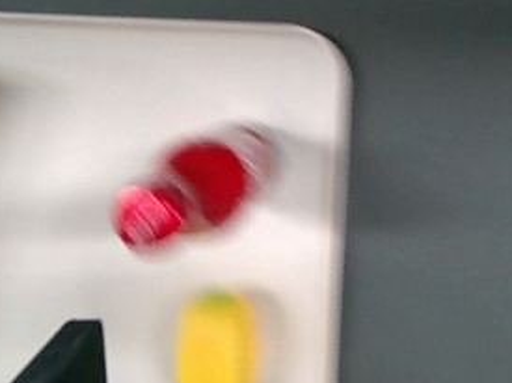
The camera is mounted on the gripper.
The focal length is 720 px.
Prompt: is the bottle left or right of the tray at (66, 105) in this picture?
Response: right

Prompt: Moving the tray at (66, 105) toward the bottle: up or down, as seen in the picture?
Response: down

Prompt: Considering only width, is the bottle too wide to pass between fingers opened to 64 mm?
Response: nope

